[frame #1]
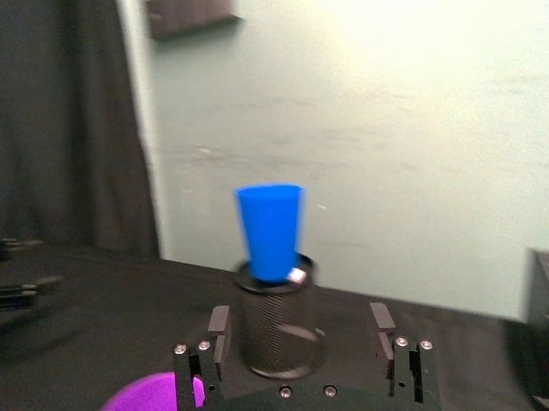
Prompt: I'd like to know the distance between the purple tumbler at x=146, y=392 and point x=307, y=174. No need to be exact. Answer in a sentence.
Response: The Euclidean distance from the purple tumbler at x=146, y=392 to point x=307, y=174 measures 630 mm.

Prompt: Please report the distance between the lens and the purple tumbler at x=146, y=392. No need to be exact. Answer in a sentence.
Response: The purple tumbler at x=146, y=392 lies at roughly 222 mm from the camera.

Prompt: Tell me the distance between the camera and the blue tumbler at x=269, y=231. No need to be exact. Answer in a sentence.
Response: In camera coordinates, the blue tumbler at x=269, y=231 has a depth of 293 mm.

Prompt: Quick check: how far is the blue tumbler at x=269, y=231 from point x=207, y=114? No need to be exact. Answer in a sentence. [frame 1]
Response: The straight-line distance between the blue tumbler at x=269, y=231 and point x=207, y=114 is 670 mm.

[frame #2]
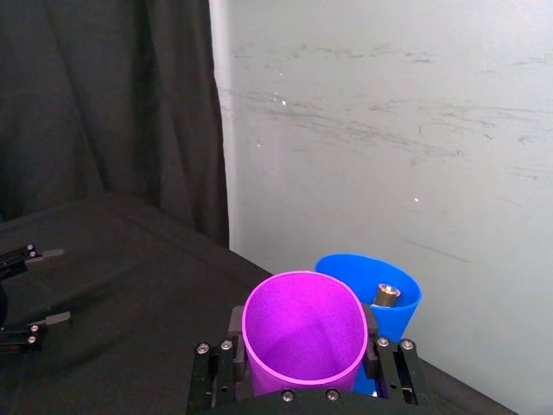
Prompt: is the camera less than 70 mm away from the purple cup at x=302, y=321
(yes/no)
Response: no

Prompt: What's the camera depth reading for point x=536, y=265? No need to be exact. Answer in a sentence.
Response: In camera coordinates, point x=536, y=265 has a depth of 531 mm.

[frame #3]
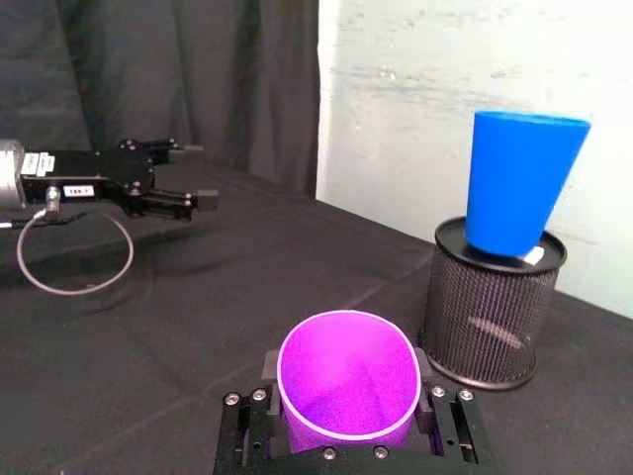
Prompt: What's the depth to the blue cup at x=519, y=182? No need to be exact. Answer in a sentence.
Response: In this image, the depth of the blue cup at x=519, y=182 is roughly 218 mm.

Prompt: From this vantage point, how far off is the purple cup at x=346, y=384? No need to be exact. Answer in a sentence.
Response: The camera sees the purple cup at x=346, y=384 at a depth of 172 mm.

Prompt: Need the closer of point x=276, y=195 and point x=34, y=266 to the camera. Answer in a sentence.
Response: Between point x=276, y=195 and point x=34, y=266, the one that comes first in depth is point x=34, y=266.

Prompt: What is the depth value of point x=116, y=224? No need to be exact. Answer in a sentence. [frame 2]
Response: Relative to the camera, point x=116, y=224 sits at a depth of 654 mm.

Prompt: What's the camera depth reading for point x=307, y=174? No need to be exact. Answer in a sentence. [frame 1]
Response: The distance between the lens and point x=307, y=174 is 797 mm.

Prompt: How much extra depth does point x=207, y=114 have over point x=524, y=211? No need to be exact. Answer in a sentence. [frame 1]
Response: Point x=207, y=114 is farther from the camera than point x=524, y=211 by 268 mm.

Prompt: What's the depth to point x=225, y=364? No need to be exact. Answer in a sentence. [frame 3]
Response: The estimated depth of point x=225, y=364 from the camera is 291 mm.

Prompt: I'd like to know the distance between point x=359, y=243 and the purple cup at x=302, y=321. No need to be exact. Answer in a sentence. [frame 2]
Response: The segment joining point x=359, y=243 and the purple cup at x=302, y=321 has a length of 611 mm.

